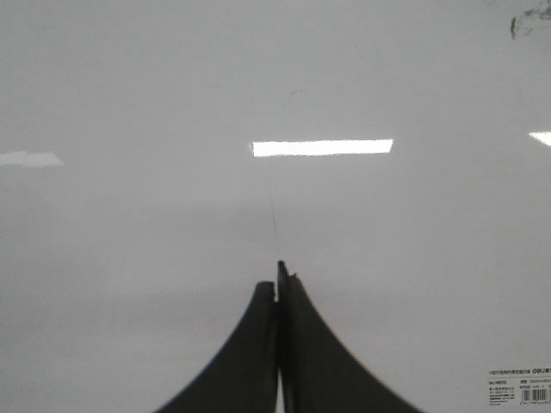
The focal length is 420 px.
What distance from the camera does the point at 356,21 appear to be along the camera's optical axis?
0.308 meters

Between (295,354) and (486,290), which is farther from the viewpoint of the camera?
(486,290)

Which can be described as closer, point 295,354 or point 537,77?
point 295,354

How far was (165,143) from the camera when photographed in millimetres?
317

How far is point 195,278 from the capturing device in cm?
32.2

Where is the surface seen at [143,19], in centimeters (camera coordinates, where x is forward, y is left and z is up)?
(31.3, 9.5, 13.0)

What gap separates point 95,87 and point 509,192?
31.3 cm

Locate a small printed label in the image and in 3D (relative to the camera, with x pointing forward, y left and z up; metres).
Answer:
(518,390), at (0.326, -0.188, -0.148)

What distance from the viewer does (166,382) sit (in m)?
0.329

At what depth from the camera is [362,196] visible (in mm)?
314

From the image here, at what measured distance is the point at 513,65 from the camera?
1.007 feet

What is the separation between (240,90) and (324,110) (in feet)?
0.207

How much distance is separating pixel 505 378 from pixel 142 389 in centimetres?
27.8

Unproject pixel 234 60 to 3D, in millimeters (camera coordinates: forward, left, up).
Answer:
(312, 28, 100)

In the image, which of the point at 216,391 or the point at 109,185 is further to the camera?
the point at 109,185

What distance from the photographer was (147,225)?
1.054 feet

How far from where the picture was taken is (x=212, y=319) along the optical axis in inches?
12.75

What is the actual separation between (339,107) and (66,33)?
0.209m
